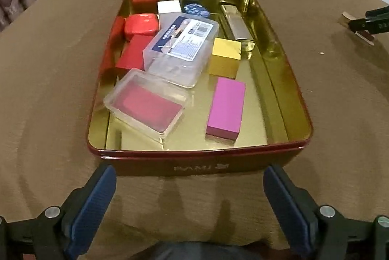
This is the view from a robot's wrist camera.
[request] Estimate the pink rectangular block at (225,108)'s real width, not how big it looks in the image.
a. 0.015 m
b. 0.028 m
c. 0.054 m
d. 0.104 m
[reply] b
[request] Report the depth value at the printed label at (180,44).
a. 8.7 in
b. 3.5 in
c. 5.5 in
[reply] a
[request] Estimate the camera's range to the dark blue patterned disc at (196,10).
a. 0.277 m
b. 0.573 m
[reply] a
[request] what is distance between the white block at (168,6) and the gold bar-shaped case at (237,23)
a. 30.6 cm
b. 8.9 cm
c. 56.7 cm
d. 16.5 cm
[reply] b
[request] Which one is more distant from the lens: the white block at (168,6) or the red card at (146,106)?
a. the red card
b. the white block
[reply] b
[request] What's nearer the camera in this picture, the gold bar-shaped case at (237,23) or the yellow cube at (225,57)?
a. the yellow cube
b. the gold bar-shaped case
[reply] a
